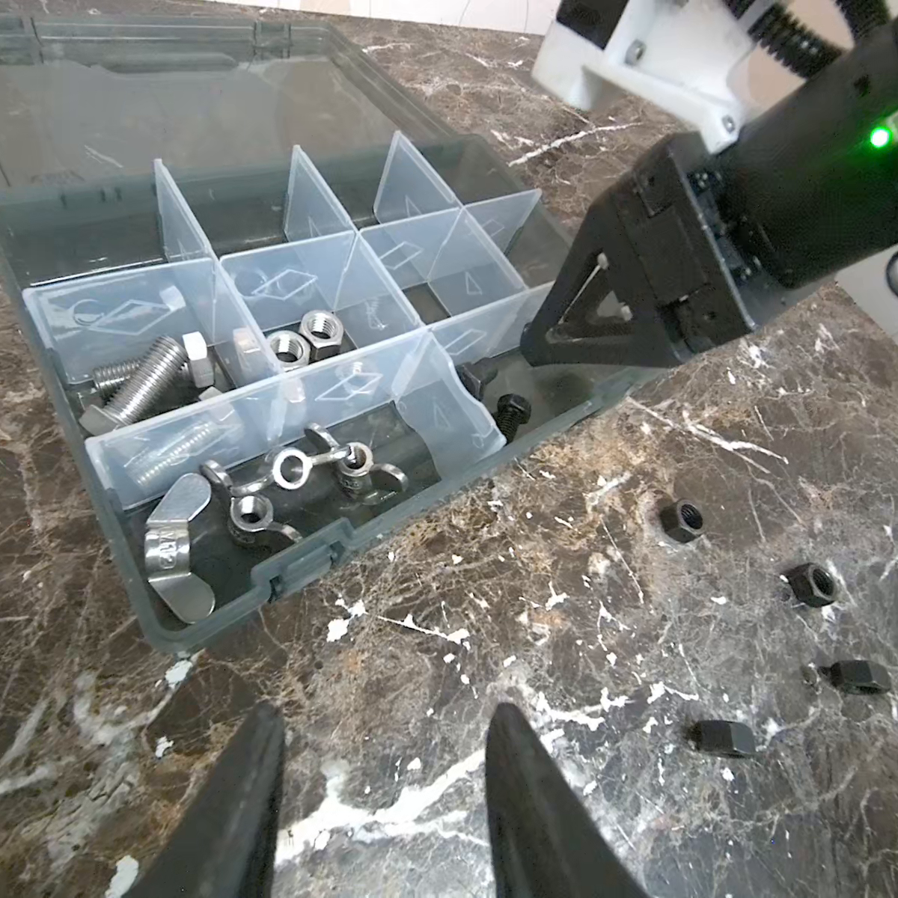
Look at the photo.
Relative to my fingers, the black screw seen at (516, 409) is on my right.
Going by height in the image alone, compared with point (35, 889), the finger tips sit higher.
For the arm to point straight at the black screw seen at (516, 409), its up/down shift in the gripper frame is 2.2 centimeters down.
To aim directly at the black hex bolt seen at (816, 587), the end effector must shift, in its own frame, down.
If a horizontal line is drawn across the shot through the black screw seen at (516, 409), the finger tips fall below it.
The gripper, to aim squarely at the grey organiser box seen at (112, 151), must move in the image up.
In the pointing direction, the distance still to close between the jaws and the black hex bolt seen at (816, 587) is 16.2 centimeters.
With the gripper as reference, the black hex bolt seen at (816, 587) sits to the right.
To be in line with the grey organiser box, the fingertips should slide 16.6 centimeters left.
